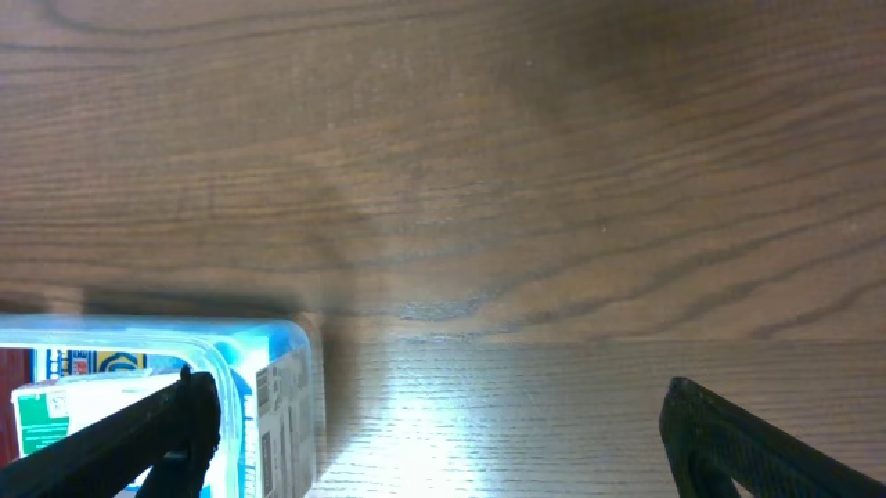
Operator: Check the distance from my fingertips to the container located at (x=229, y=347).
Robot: 16.8 centimeters
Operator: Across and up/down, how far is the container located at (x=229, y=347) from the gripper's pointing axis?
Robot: 10.6 centimeters left / 6.8 centimeters down
